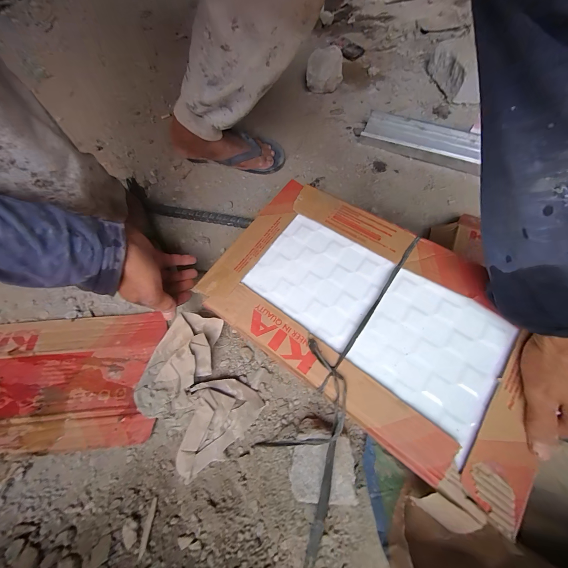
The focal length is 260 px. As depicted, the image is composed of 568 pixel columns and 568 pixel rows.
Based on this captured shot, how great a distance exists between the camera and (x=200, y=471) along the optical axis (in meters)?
0.361

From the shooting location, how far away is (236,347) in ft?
1.464

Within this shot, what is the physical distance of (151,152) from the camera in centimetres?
66.8

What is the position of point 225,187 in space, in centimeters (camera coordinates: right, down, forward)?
(-13.5, -22.4, 60.4)

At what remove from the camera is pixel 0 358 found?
0.423 m

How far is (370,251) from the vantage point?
38.2 centimetres

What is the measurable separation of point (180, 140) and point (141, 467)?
624 millimetres

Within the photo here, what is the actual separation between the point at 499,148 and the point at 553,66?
2.10 inches

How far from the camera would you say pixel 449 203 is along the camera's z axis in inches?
22.54

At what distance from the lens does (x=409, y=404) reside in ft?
0.996

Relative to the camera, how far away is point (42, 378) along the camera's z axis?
1.354ft

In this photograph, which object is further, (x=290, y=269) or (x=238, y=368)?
(x=238, y=368)

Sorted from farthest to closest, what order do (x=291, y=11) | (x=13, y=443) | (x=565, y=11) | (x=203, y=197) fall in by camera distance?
(x=203, y=197) → (x=13, y=443) → (x=291, y=11) → (x=565, y=11)

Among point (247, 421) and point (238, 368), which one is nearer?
point (247, 421)

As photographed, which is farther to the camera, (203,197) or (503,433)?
(203,197)

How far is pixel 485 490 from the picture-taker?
10.45 inches

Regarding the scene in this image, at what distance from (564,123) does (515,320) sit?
18.6cm

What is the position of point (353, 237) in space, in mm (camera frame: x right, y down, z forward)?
(104, -69, 388)

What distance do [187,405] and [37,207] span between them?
30.2cm

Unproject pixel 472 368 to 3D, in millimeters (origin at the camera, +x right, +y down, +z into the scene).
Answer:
(224, 100, 311)

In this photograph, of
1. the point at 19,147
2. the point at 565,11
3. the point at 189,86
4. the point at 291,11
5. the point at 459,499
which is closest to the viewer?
the point at 565,11

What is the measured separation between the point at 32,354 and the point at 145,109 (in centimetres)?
68.8

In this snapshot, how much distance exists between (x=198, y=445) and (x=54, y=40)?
5.447 feet
